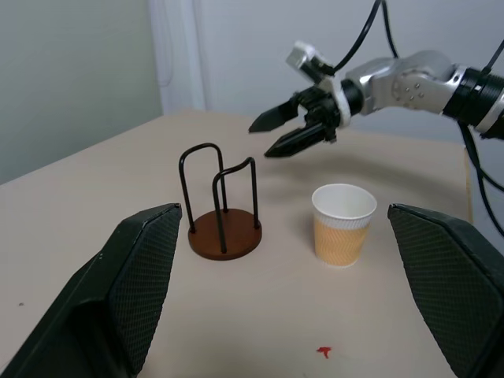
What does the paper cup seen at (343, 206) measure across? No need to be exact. ~62 mm.
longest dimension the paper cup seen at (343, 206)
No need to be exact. ~95 mm.
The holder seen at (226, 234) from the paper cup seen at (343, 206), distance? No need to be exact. ~153 mm.
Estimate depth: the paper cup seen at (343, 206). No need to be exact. ~374 mm.
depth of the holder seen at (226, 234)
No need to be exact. ~410 mm.
